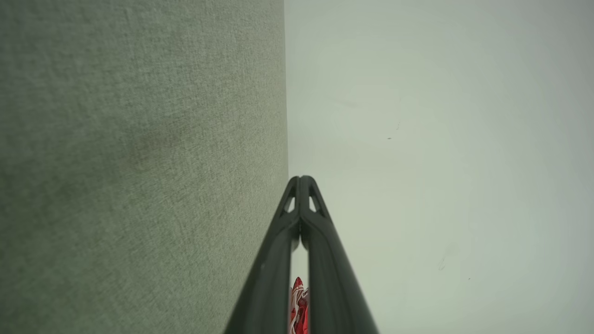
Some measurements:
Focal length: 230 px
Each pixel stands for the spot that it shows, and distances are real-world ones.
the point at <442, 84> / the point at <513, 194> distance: 203 mm
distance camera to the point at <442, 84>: 309 mm
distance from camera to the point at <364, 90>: 333 mm
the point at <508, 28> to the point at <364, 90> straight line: 206 mm
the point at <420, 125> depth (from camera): 323 mm
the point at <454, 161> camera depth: 316 mm
